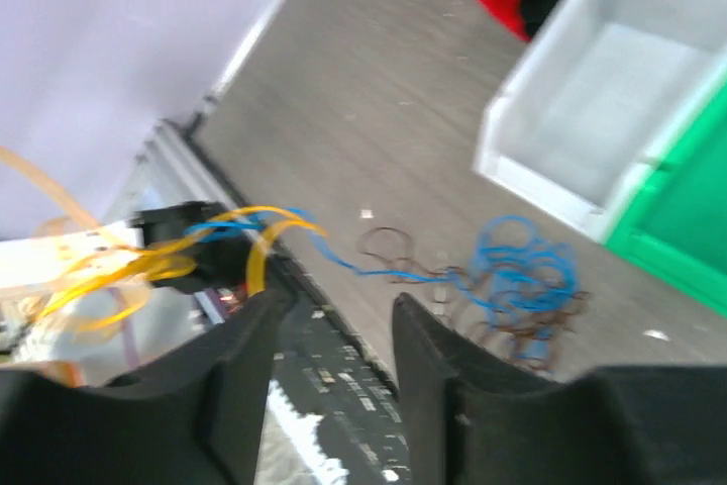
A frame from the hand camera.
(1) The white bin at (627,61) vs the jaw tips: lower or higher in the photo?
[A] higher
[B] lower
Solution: A
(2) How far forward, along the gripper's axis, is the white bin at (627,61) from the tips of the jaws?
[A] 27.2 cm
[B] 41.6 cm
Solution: A
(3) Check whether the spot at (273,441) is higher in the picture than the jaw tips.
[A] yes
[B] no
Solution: B
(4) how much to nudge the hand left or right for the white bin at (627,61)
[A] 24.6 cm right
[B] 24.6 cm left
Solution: A
